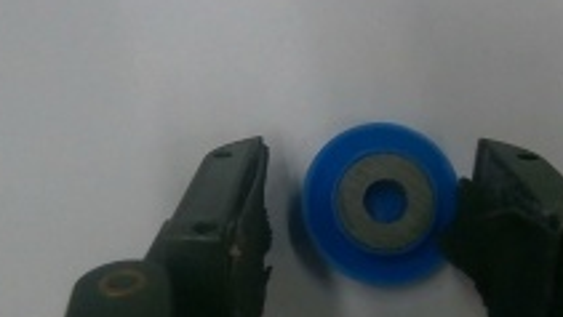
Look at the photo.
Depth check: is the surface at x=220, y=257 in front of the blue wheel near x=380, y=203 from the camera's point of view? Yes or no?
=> yes
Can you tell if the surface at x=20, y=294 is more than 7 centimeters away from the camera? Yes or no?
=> yes
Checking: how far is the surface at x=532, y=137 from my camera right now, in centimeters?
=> 11.4 centimeters
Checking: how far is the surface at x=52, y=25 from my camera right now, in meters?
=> 0.120 meters
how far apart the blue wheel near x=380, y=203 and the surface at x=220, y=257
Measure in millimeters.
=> 39 millimeters
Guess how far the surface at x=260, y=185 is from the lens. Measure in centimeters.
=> 9.1 centimeters
